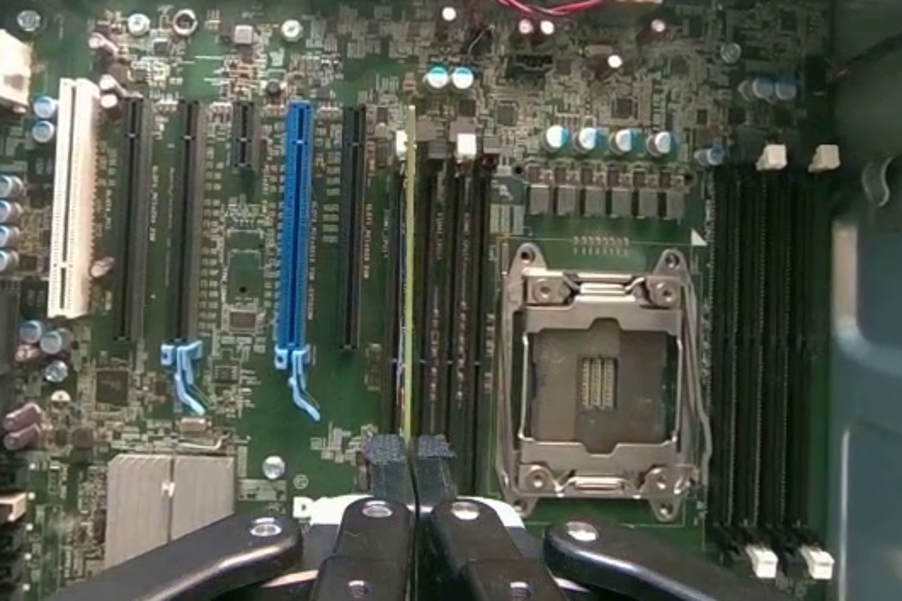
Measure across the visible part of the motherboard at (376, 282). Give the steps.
Actual size ~ 29.7 cm
Endpoints: (20, 294), (797, 270)
Size in pixels = sqrt((797 - 20)**2 + (294 - 270)**2) = 777 px
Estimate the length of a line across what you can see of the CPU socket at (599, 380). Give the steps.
Actual size ~ 8.4 cm
Endpoints: (594, 498), (604, 273)
Size in pixels = sqrt((604 - 594)**2 + (498 - 273)**2) = 225 px
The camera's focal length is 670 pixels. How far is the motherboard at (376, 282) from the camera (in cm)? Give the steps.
Distance = focal length * actual size / size in pixels = 670 * 29.7 / 777 = 25.6 cm
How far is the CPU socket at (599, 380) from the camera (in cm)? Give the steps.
Distance = focal length * actual size / size in pixels = 670 * 8.4 / 225 = 25.0 cm
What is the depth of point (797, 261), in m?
0.256
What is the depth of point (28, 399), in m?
0.251
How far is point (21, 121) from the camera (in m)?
0.254
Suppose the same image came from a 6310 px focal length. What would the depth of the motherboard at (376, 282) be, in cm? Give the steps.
Distance = focal length * actual size / size in pixels = 6310 * 29.7 / 777 = 241.2 cm
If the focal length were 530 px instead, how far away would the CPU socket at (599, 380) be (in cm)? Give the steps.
Distance = focal length * actual size / size in pixels = 530 * 8.4 / 225 = 19.8 cm
